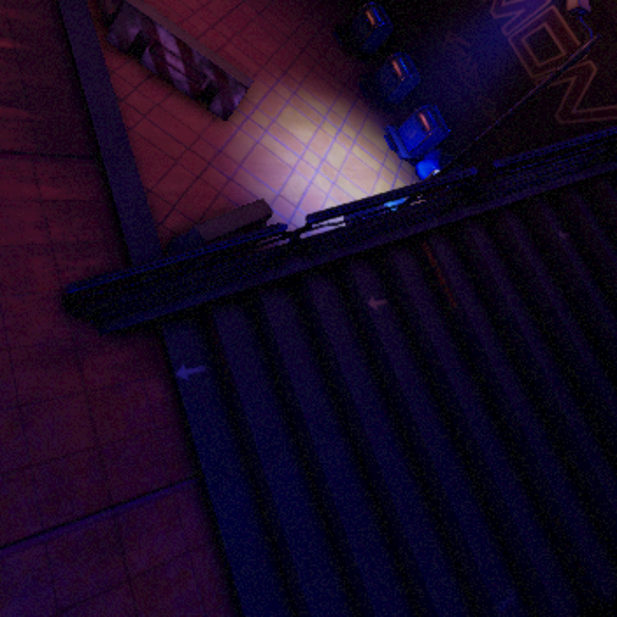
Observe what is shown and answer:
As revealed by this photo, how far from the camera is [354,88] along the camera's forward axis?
14030 millimetres

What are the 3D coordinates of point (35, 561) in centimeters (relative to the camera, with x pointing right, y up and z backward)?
(-273, -254, -663)

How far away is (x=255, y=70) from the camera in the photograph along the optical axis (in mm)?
12102

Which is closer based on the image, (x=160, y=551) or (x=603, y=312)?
(x=160, y=551)

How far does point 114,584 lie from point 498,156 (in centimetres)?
1176

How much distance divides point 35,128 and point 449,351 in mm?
7026

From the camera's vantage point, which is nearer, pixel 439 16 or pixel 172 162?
pixel 172 162

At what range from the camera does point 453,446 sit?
8.14 meters

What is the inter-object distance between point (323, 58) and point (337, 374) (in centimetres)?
925

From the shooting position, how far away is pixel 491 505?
7877mm

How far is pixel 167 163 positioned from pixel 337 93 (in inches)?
223

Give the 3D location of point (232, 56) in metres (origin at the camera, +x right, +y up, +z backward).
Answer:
(-1.62, 5.47, -11.90)

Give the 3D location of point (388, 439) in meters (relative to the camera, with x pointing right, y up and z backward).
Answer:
(1.17, -1.79, -8.07)

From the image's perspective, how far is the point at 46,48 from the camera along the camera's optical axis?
373 inches

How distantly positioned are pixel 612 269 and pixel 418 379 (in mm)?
3892

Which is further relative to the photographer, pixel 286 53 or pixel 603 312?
pixel 286 53

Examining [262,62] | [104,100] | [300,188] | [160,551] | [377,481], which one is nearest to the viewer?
[160,551]

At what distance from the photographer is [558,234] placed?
29.5 ft

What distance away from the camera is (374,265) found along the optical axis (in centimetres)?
894

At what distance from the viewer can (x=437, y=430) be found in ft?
26.6

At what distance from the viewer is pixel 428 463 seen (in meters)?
7.89

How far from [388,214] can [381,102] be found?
7415 millimetres

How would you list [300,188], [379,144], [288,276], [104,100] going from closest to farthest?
[288,276]
[104,100]
[300,188]
[379,144]
